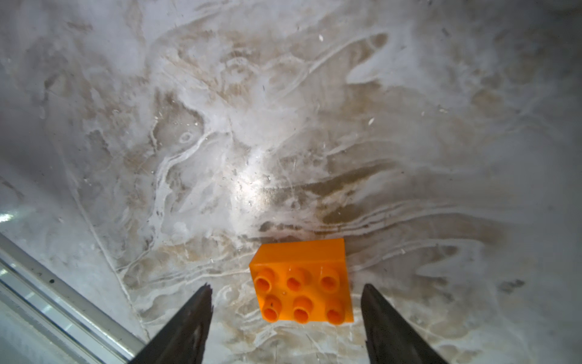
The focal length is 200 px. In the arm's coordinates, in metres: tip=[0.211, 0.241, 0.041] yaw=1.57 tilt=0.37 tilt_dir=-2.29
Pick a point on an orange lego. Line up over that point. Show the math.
Orange lego: pixel (298, 272)
Going straight down, the gripper lands at: (287, 288)
Offset right in the image ≈ 0.005 m
Offset up in the image ≈ 0.010 m
Image right, in the arm's axes = (cos(yaw), sin(yaw)) = (cos(1.57), sin(1.57)) = (0.001, 1.000)
Image up, in the arm's axes = (-sin(yaw), cos(yaw)) = (-1.000, 0.001)
Move = offset right × image right + offset up × image up = 0.005 × (0.001, 1.000) + 0.010 × (-1.000, 0.001) = (-0.010, 0.005) m
Goal = tip + move = (0.211, 0.241) + (-0.010, 0.005) = (0.201, 0.246) m
Distance to move = √((-0.010)² + 0.005²) = 0.011 m
Lined up before the move (within 0.02 m)? 0.011 < 0.02, so yes
